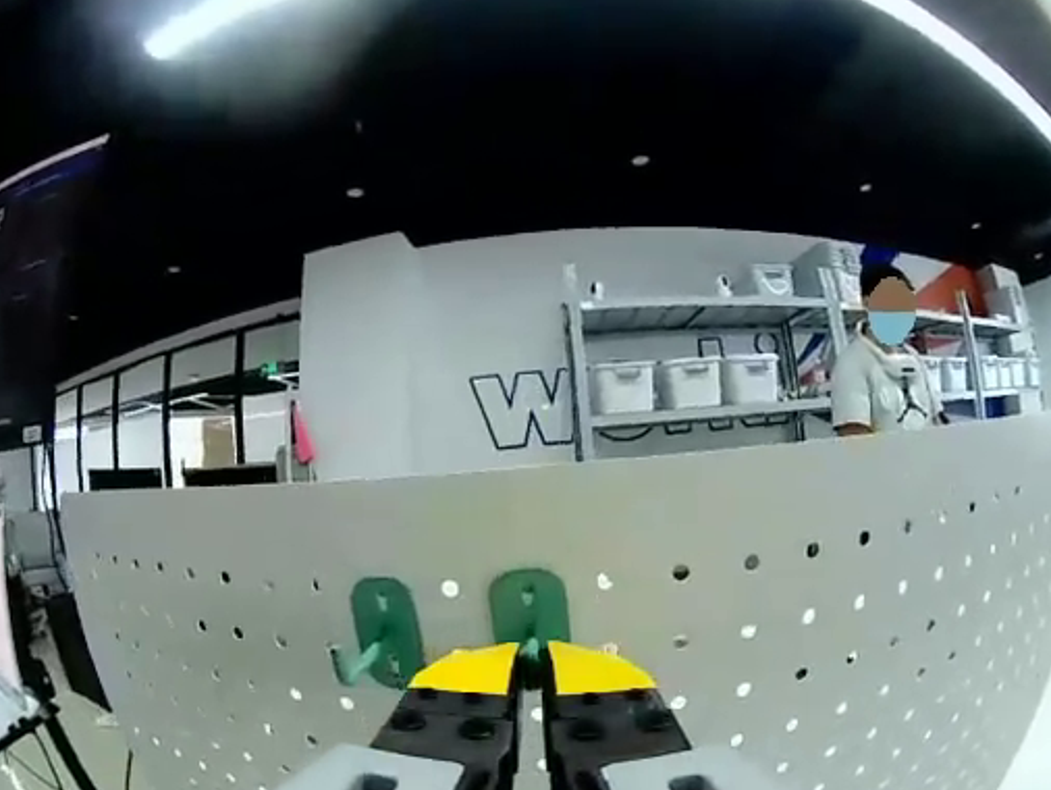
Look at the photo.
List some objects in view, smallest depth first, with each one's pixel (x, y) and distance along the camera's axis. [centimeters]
- white storage bin: [617, 387], 203.4 cm
- white storage bin: [744, 379], 205.5 cm
- white storage bin: [686, 383], 205.7 cm
- white storage bin: [759, 279], 217.0 cm
- grey metal shelf: [684, 312], 228.8 cm
- large black monitor: [250, 472], 283.4 cm

